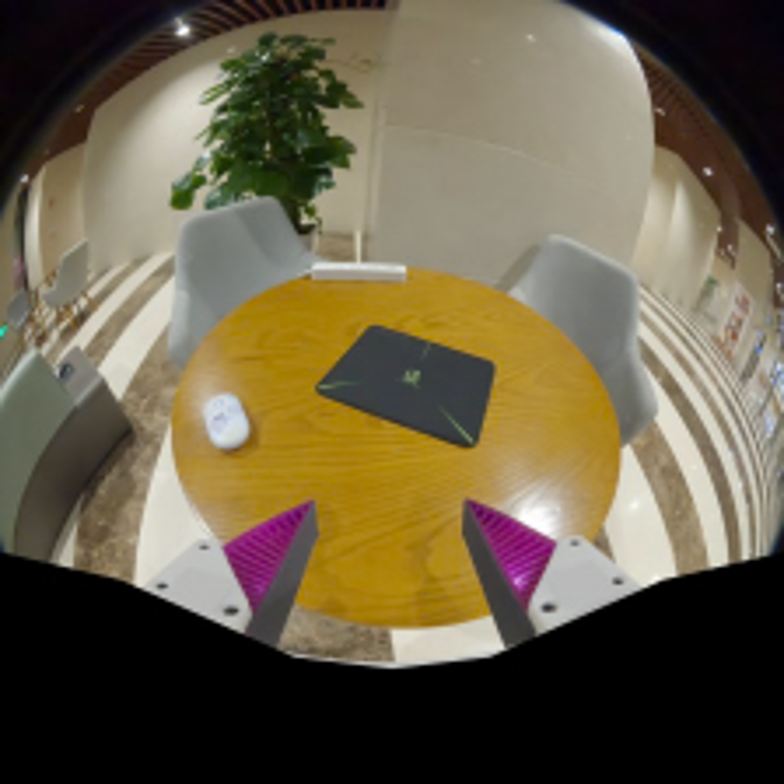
Query: what's the real distance the dark laptop seen at column 425, row 376 to the white mouse seen at column 225, row 421
A) 7.3 cm B) 30.7 cm C) 15.0 cm
Result: B
Query: How far is the dark laptop from me, looking through this camera?
A) 78.0 cm B) 48.7 cm
Result: B
Query: how wide would u say the dark laptop is
A) 37.6 cm B) 23.9 cm
Result: B
